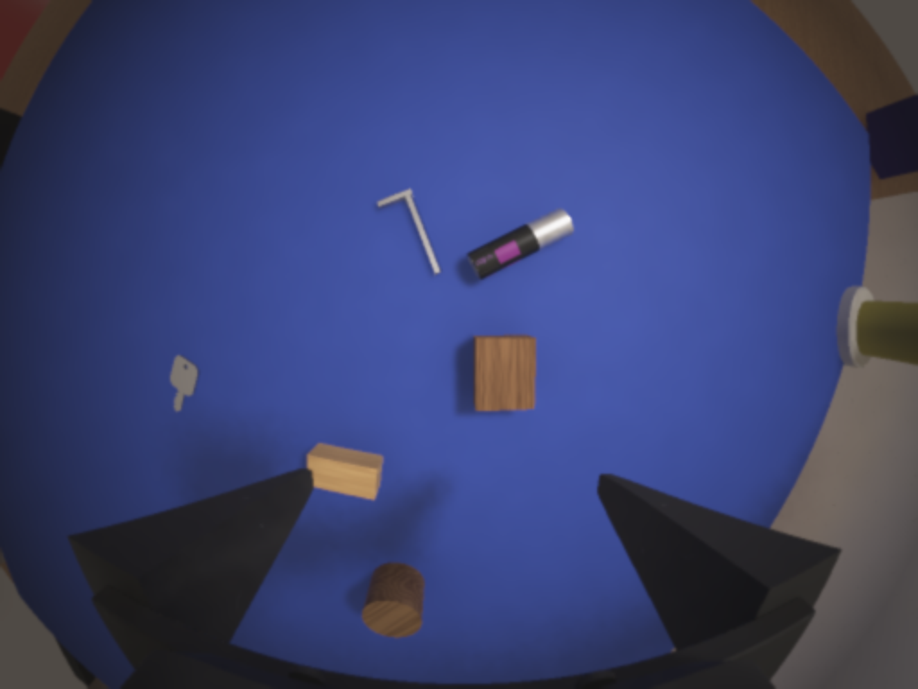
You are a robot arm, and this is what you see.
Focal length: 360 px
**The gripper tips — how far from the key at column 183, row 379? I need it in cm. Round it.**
23

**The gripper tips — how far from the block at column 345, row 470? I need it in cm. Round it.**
12

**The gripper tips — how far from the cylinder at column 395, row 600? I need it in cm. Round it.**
15

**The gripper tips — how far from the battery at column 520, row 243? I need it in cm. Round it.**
14

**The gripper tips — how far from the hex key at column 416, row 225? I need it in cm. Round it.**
16

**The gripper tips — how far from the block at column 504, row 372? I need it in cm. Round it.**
10

